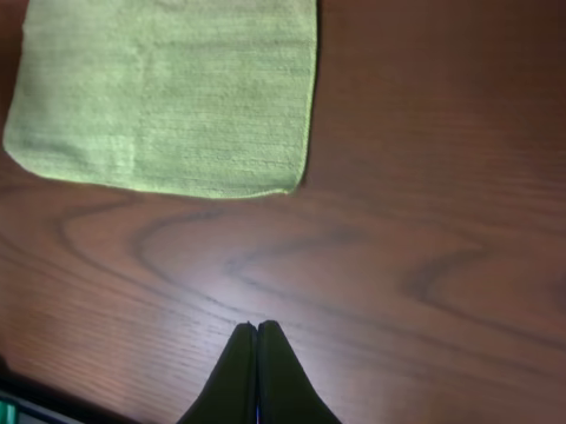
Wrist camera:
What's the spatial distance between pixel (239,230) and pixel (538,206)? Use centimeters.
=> 20.9
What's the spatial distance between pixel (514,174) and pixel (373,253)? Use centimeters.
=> 10.6
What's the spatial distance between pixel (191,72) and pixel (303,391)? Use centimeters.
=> 31.1
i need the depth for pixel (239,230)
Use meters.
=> 0.313
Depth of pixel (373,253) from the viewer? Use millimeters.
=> 287
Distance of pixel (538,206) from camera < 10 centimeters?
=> No.
